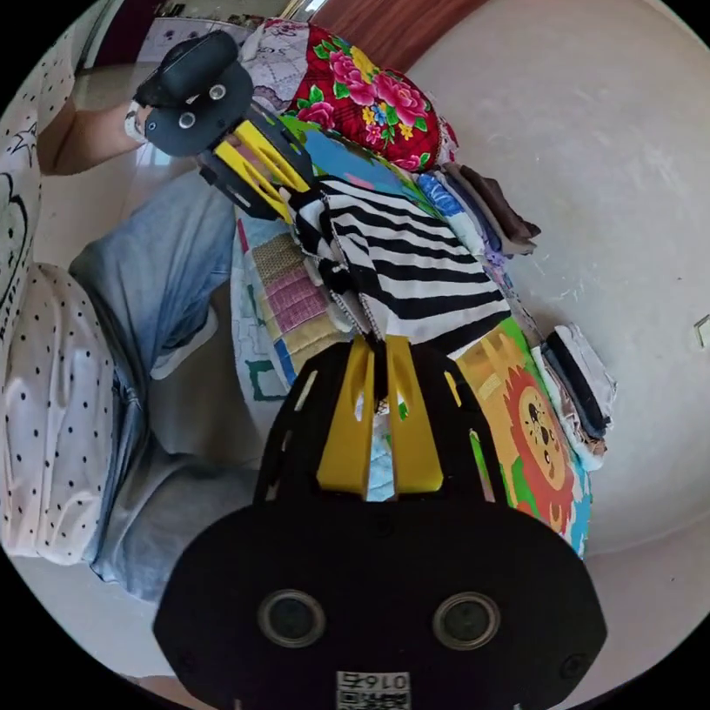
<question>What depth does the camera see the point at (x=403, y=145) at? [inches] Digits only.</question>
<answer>29.0</answer>
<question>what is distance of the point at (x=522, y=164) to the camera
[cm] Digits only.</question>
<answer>74.6</answer>
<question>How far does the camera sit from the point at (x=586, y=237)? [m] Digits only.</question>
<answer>0.663</answer>
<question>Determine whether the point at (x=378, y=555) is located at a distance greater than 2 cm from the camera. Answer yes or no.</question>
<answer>Yes</answer>
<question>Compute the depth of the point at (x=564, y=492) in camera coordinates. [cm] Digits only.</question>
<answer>41.8</answer>
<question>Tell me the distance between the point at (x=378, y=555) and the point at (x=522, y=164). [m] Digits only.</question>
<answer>1.394</answer>
